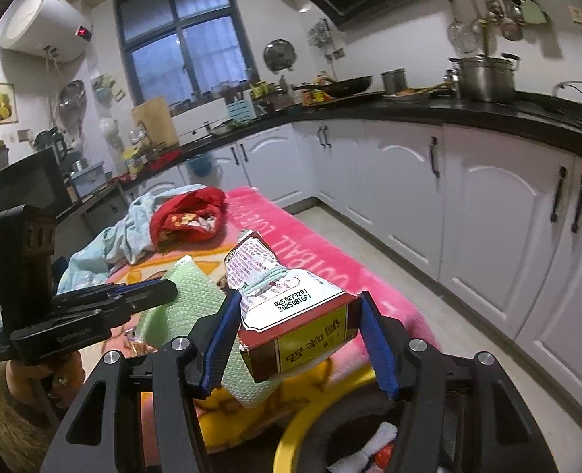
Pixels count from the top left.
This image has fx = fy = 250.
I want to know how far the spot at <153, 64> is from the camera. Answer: 1.59m
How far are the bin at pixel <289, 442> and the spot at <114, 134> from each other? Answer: 2.16m
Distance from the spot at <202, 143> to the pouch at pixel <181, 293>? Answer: 1.62m
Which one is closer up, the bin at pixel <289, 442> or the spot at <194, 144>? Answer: The bin at pixel <289, 442>
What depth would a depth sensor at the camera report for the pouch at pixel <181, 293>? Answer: 0.18m
